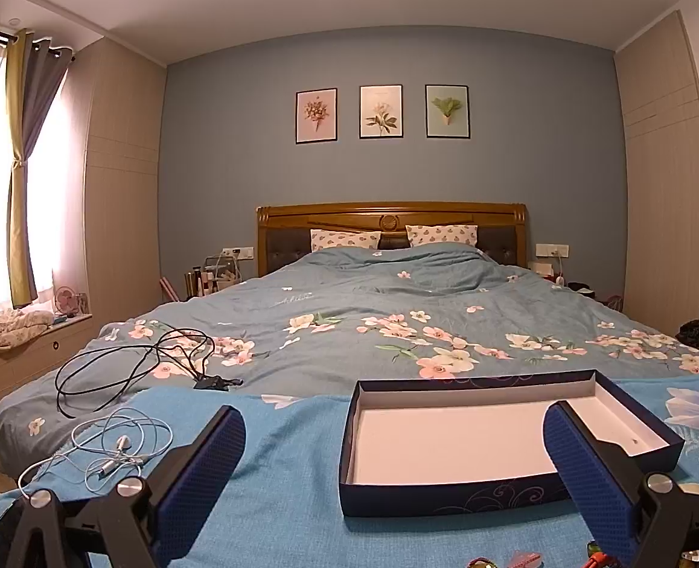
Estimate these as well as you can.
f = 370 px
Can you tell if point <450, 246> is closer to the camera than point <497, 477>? Nope
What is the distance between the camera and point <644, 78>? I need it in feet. 5.3 ft
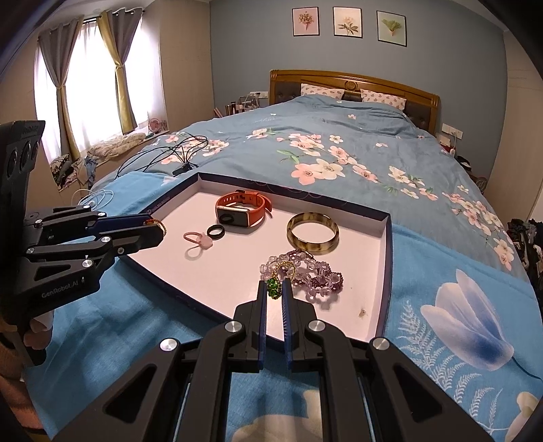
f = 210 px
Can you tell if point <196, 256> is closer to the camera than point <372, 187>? Yep
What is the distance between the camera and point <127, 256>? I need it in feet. 0.6 ft
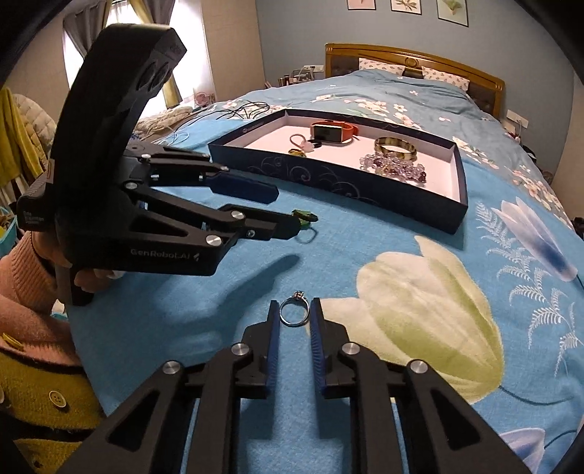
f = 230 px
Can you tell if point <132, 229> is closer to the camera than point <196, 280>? Yep
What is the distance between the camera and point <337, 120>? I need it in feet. 1.0 ft
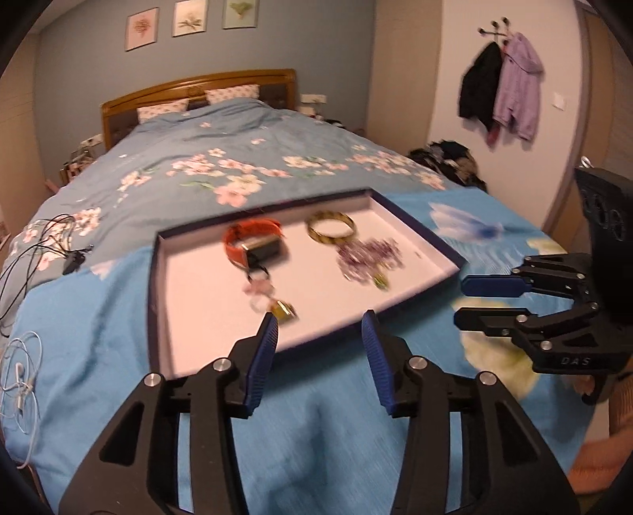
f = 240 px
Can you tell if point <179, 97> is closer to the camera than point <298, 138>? Nope
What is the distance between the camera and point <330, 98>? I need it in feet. 6.9 ft
